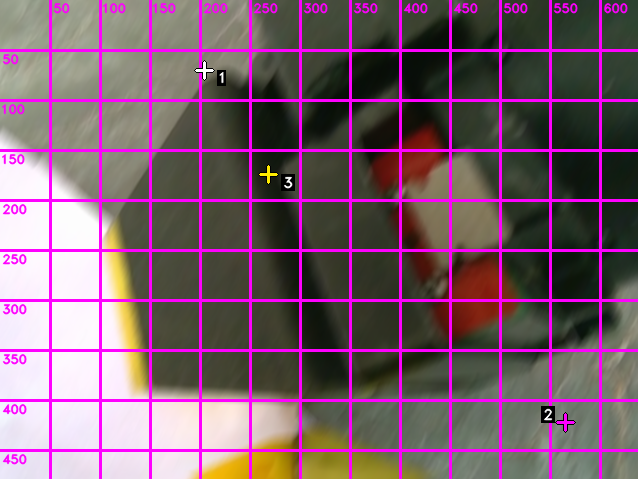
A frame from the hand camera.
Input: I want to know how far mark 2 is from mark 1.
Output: about 0.198 meters
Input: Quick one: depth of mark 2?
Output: about 0.151 meters
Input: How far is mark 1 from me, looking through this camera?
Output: about 0.234 meters
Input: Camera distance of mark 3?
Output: about 0.087 meters
